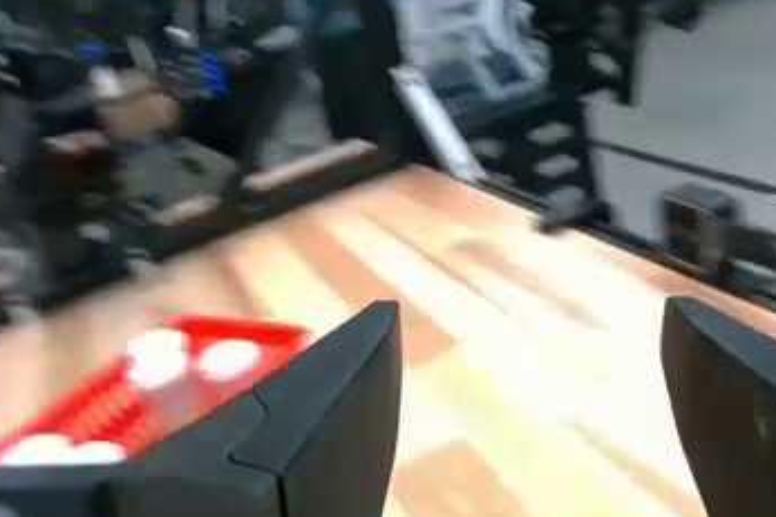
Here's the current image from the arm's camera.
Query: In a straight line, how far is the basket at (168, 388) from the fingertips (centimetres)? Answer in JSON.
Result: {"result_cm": 32.8}
